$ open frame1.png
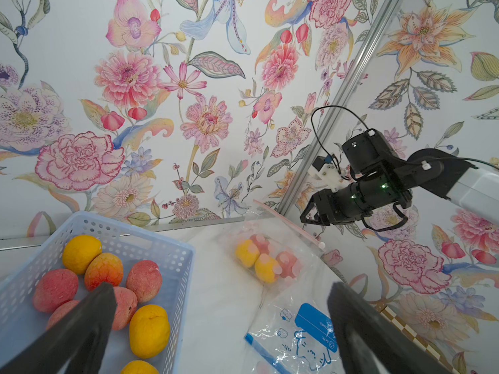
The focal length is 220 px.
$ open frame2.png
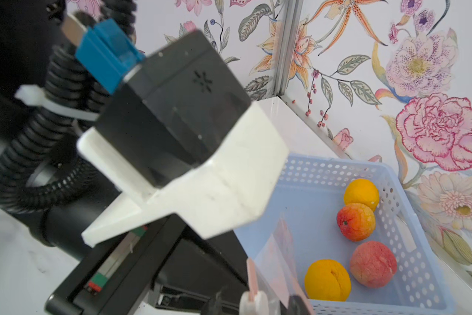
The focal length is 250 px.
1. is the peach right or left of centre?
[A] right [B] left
A
